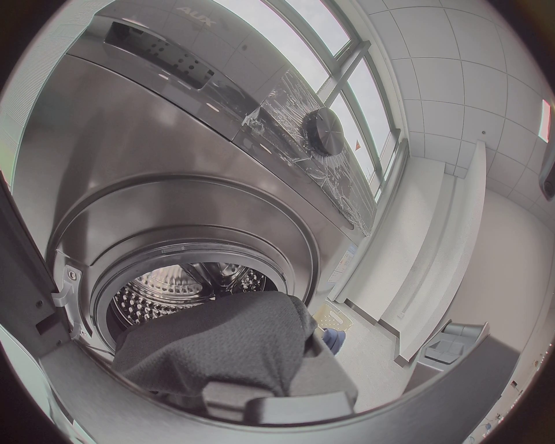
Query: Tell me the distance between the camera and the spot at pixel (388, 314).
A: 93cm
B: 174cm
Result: B
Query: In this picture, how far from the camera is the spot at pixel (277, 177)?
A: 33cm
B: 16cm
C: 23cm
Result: B
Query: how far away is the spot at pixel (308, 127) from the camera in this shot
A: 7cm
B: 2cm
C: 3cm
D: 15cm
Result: D
